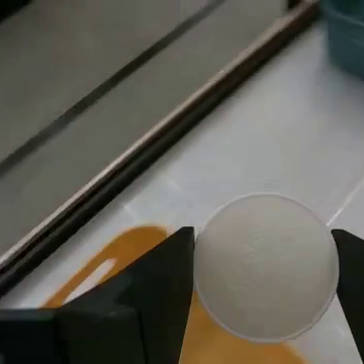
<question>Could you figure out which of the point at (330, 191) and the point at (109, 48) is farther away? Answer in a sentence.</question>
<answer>In this photo, of the point at (330, 191) and the point at (109, 48), the more distant one is the point at (109, 48).</answer>
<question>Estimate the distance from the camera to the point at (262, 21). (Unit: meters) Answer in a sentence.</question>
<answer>Relative to the camera, the point at (262, 21) sits at a depth of 1.68 meters.</answer>
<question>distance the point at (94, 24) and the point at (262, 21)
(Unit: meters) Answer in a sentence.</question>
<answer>The distance separating the point at (94, 24) and the point at (262, 21) is roughly 0.96 meters.</answer>
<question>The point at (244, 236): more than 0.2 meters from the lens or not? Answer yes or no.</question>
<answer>no</answer>
